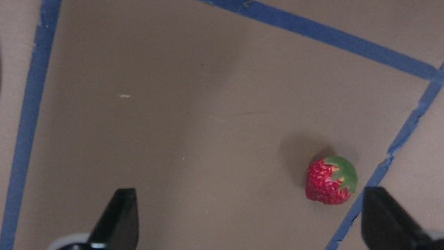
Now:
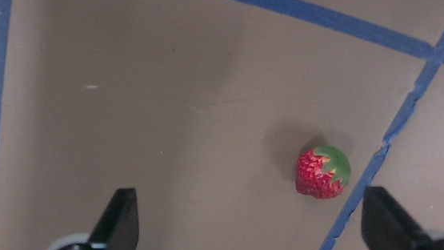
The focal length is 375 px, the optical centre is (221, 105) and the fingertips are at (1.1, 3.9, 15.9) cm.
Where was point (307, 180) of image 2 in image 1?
[317, 187]
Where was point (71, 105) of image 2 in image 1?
[104, 112]
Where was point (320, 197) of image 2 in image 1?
[328, 203]
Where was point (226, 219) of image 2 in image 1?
[238, 220]
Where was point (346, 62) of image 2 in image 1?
[357, 80]
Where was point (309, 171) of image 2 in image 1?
[320, 179]
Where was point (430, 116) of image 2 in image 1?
[431, 132]
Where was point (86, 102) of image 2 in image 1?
[118, 110]
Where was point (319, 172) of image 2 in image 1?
[329, 180]
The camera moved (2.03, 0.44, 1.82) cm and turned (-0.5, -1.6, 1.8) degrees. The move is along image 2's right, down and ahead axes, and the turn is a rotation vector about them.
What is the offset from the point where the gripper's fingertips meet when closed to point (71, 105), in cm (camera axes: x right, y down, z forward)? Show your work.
Match in image 1: (104, 112)
Lens distortion: small
Corrected for the turn = (104, 112) rotated by (0.5, 1.6, -1.8) degrees = (116, 112)
Disparity in x = 116 − 71 = 45 px
Pixels from centre = 116 − 221 = -105 px
Depth = (focal length × move right − pixels from centre × move ahead) ÷ disparity = (375 × 2.03 − (-105) × 1.82) ÷ 45 = (761.25 − (-191.1)) ÷ 45 = 952.35 ÷ 45 = 21.2 cm
Right of the camera = (x − centre x) × depth ÷ focal length = (71 − 221) × 21.2 ÷ 375 = -8.5 cm
Down from the camera = (y − centre y) × depth ÷ focal length = (105 − 105) × 21.2 ÷ 375 = 0.0 cm
From the fingertips = (right, down, depth) − fingertips = (-8.5, 0.0, 21.2) − (1.1, 3.9, 15.9) = (-9.6, -3.9, 5.3) cm
If I closed now, would that point be between the fingertips? no
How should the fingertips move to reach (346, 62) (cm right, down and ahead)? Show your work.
Match in image 1: (357, 80)
Lens distortion: small
Corrected for the turn = (357, 80) rotated by (0.5, 1.6, -1.8) degrees = (368, 72)
Disparity in x = 368 − 346 = 22 px
Pixels from centre = 368 − 221 = 147 px
Depth = (focal length × move right − pixels from centre × move ahead) ÷ disparity = (375 × 2.03 − 147 × 1.82) ÷ 22 = (761.25 − 267.54) ÷ 22 = 493.71 ÷ 22 = 22.4 cm
Right of the camera = (x − centre x) × depth ÷ focal length = (346 − 221) × 22.4 ÷ 375 = 7.5 cm
Down from the camera = (y − centre y) × depth ÷ focal length = (62 − 105) × 22.4 ÷ 375 = -2.6 cm
From the fingertips = (right, down, depth) − fingertips = (7.5, -2.6, 22.4) − (1.1, 3.9, 15.9) = (6.4, -6.5, 6.5) cm
If I closed now, would that point be between the fingertips? no
